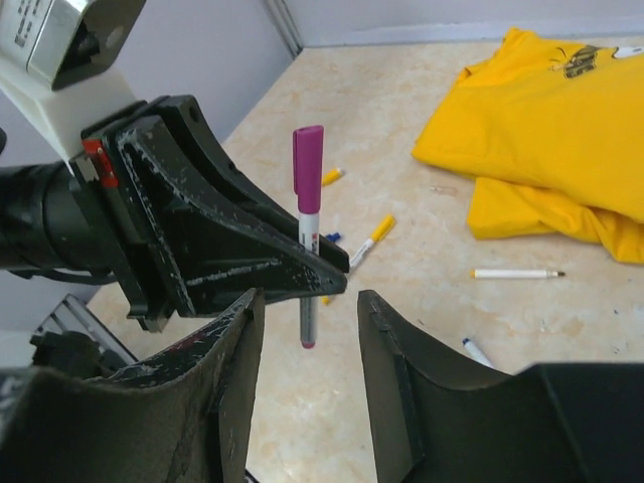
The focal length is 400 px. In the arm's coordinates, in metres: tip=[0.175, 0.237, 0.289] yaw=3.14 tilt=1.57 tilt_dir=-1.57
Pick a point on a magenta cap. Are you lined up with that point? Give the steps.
Magenta cap: pixel (307, 138)
Where the gripper would land if it went straight down: (443, 453)
Error right in the picture: about 0.009 m (as if seen from straight overhead; perspective puts the point's pixel left of the landing spot)
Error up in the picture: about 0.062 m
Picture right, in the arm's axes = (cos(yaw), sin(yaw)) = (cos(3.14), sin(3.14)) = (-1.000, 0.002)
Picture up, in the arm's axes = (-sin(yaw), cos(yaw)) = (-0.002, -1.000)
Move = error right * picture right + error up * picture up = 0.009 * (-1.000, 0.002) + 0.062 * (-0.002, -1.000) = (-0.009, -0.062) m
Goal = tip + move = (0.175, 0.237) + (-0.009, -0.062) = (0.166, 0.175) m
Distance to move = sqrt((-0.009)^2 + (-0.062)^2) = 0.063 m
Lined up (within 0.02 m)? 0.063 >= 0.02, so no
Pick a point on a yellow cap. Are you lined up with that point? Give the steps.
Yellow cap: pixel (387, 223)
Where the gripper would land if it went straight down: (443, 453)
Error right in the picture: about -0.014 m
Error up in the picture: about 0.262 m
Picture right, in the arm's axes = (cos(yaw), sin(yaw)) = (cos(3.14), sin(3.14)) = (-1.000, 0.002)
Picture up, in the arm's axes = (-sin(yaw), cos(yaw)) = (-0.002, -1.000)
Move = error right * picture right + error up * picture up = -0.014 * (-1.000, 0.002) + 0.262 * (-0.002, -1.000) = (0.013, -0.262) m
Goal = tip + move = (0.175, 0.237) + (0.013, -0.262) = (0.188, -0.025) m
Distance to move = sqrt(0.013^2 + (-0.262)^2) = 0.262 m
Lined up (within 0.02 m)? 0.262 >= 0.02, so no
